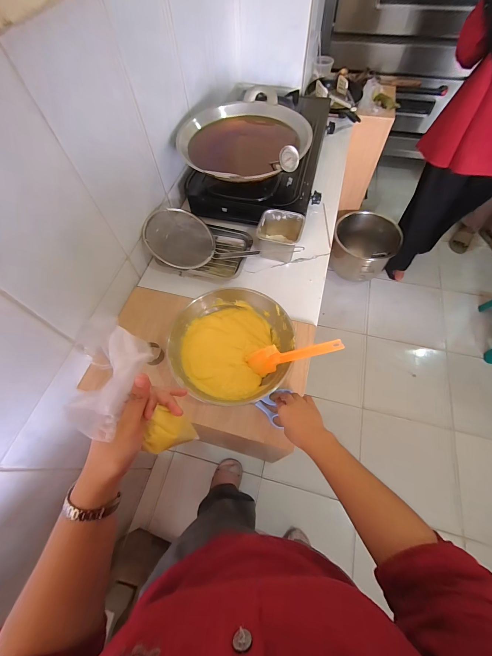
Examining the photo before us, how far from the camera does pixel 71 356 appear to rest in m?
0.58

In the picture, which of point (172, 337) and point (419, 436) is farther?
point (419, 436)

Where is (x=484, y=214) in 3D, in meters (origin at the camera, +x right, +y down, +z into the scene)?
(1.374, -0.652, 1.543)

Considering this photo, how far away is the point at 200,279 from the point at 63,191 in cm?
35.7

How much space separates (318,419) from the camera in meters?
0.47

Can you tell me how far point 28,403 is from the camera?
0.51 metres

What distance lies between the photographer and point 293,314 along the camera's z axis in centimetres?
69.8

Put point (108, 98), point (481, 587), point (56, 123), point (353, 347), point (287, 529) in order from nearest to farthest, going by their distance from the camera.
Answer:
point (481, 587) < point (56, 123) < point (108, 98) < point (287, 529) < point (353, 347)

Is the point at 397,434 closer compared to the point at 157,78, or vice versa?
the point at 157,78

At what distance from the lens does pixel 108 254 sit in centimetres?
61.1

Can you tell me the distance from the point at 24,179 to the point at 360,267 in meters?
1.38

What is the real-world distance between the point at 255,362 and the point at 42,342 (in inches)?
16.26

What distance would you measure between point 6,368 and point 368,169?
1.48m

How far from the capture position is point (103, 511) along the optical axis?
0.27 meters

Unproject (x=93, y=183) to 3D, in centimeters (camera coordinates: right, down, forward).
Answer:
(-29.9, -28.2, 52.4)

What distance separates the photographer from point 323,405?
4.550 ft

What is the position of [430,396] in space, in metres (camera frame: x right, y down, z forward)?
(0.836, 0.311, 1.216)

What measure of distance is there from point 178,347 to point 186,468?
0.85m

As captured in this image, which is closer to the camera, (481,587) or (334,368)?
(481,587)

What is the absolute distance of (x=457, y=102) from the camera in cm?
91.8

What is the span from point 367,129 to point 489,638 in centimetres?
143.0

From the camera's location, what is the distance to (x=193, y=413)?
570 millimetres

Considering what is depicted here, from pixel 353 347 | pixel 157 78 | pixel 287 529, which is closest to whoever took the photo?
pixel 157 78
